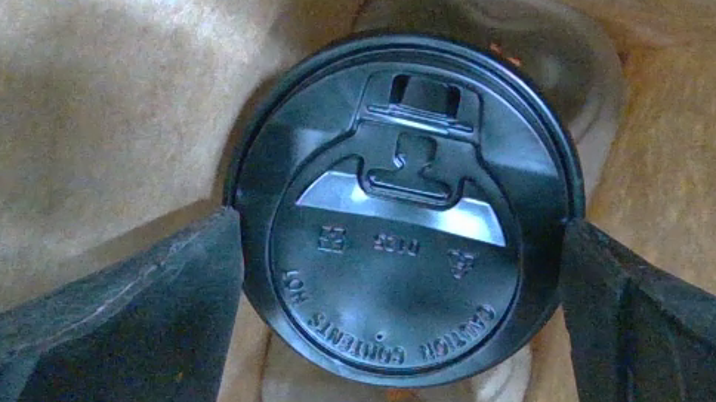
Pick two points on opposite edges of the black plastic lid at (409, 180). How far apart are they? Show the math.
Physical size ≈ 8.2 cm
Edge pixels: (354, 379), (448, 42)
Size in the image = sqrt((448 - 354)^2 + (379 - 42)^2) = 350 px
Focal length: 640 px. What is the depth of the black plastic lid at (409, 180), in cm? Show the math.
Distance = focal length * physical size / size in the image = 640 * 8.2 / 350 = 15.0 cm
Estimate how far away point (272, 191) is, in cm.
14.3
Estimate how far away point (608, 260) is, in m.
0.109
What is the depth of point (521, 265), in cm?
14.4
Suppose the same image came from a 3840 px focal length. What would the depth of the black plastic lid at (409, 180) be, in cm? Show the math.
Distance = focal length * physical size / size in the image = 3840 * 8.2 / 350 = 90.0 cm
